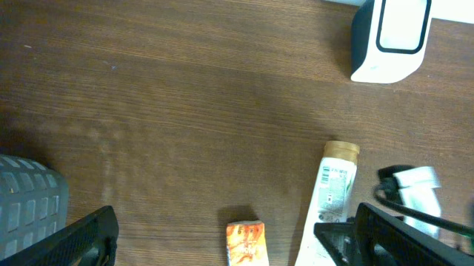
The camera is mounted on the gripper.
Operator: What horizontal-and-vertical displacement aligns the gripper with the orange packet at pixel column 247, row 254, in centimeters?
Robot: 1.4 cm to the right, 22.0 cm down
Operator: Determine if the end effector, advanced 11 cm along its pointing direction, would still be short of the orange packet at pixel column 247, row 254. Return a boolean.
Robot: True
